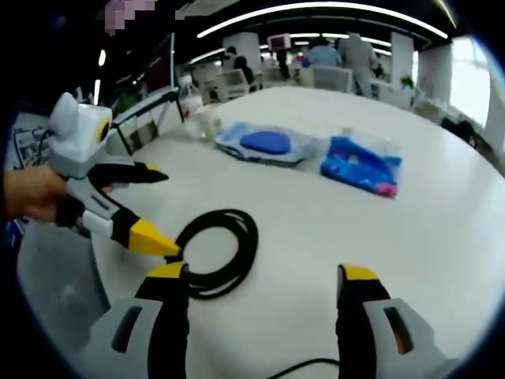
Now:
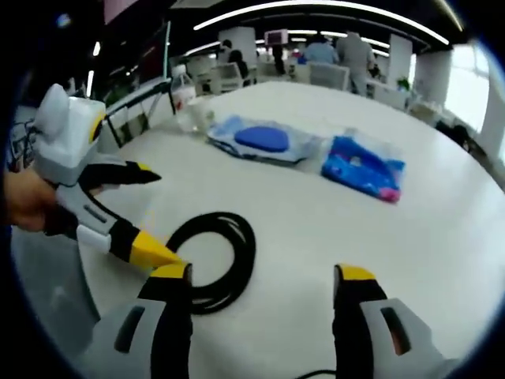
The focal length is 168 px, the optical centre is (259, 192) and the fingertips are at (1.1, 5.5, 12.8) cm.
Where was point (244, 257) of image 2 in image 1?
[246, 247]
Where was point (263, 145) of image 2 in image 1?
[267, 148]
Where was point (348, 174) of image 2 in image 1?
[346, 172]
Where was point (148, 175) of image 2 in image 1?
[156, 175]
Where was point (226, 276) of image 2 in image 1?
[229, 265]
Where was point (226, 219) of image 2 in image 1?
[232, 215]
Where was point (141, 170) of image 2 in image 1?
[149, 170]
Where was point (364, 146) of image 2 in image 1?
[360, 144]
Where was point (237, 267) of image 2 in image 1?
[240, 256]
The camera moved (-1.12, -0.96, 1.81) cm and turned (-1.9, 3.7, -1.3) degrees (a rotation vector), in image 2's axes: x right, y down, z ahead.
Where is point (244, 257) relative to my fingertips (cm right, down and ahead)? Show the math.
In image 1: (246, 247)
Lens distortion: small
Corrected for the turn = (246, 247) rotated by (1.9, -3.7, 1.3) degrees = (234, 241)
Disparity in y = 241 - 257 = -16 px
Pixels from centre = 241 - 192 = 49 px
Depth = (focal length · move down - pixels from centre · move ahead) / disparity = (168 · (-0.96) - 49 · 1.81) / (-16) = (-161.28 - 88.69) / (-16) = -249.97 / (-16) = 15.6 cm
Right of the camera ≈ -1.5 cm
Down from the camera ≈ 6.3 cm
From the fingertips = (right, down, depth) - fingertips = (-1.5, 6.3, 15.6) - (1.1, 5.5, 12.8) = (-2.6, 0.8, 2.8) cm
Is that point where the fingertips would close? no
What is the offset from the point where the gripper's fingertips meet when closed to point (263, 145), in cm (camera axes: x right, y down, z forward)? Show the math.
In image 1: (267, 148)
Lens distortion: small
Corrected for the turn = (267, 148) rotated by (1.9, -3.7, 1.3) degrees = (257, 142)
Disparity in x = 257 - 263 = -6 px, too small to triangulate
Depth by eye ≈ 28.1 cm
Right of the camera ≈ 0.7 cm
Down from the camera ≈ -8.1 cm
From the fingertips = (right, down, depth) - fingertips = (0.7, -8.1, 28.1) - (1.1, 5.5, 12.8) = (-0.4, -13.6, 15.3) cm
Is that point where the fingertips would close? no
